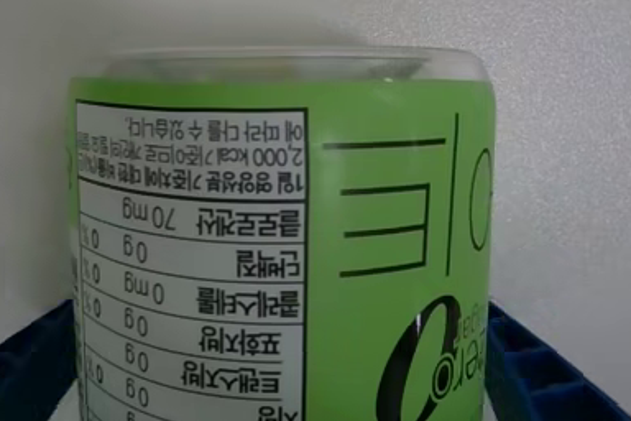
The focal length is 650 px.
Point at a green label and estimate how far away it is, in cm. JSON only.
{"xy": [276, 357], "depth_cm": 7.3}
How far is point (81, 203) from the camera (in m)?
0.084
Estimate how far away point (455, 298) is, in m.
0.082
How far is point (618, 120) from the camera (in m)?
0.131
